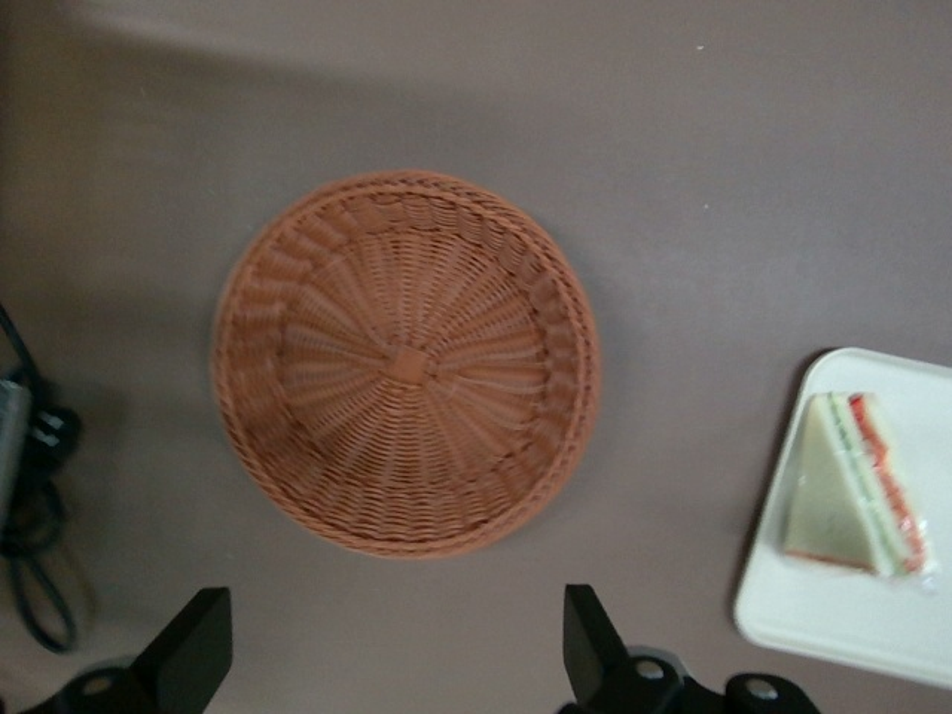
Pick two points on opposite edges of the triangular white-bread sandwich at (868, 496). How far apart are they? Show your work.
True span ≈ 12.9 cm
Edges: (857, 567), (882, 410)
Span in pixels = sqrt((882 - 857)^2 + (567 - 410)^2) = 159 px
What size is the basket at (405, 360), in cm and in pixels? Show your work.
True span ≈ 29.2 cm
Edges: (406, 171), (406, 557)
Span in pixels = 557 - 171 = 386 px
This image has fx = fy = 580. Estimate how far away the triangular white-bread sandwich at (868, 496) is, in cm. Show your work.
Distance from the camera = focal length * true span / span in pixels = 580 * 12.9 / 159 = 47.1 cm
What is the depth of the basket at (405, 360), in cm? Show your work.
Distance from the camera = focal length * true span / span in pixels = 580 * 29.2 / 386 = 43.9 cm
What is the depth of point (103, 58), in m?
0.464
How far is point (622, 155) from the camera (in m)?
0.459
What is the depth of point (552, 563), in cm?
50.6
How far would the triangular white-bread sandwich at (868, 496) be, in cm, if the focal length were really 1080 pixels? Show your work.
Distance from the camera = focal length * true span / span in pixels = 1080 * 12.9 / 159 = 87.6 cm
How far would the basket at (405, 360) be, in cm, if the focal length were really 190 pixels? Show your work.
Distance from the camera = focal length * true span / span in pixels = 190 * 29.2 / 386 = 14.4 cm
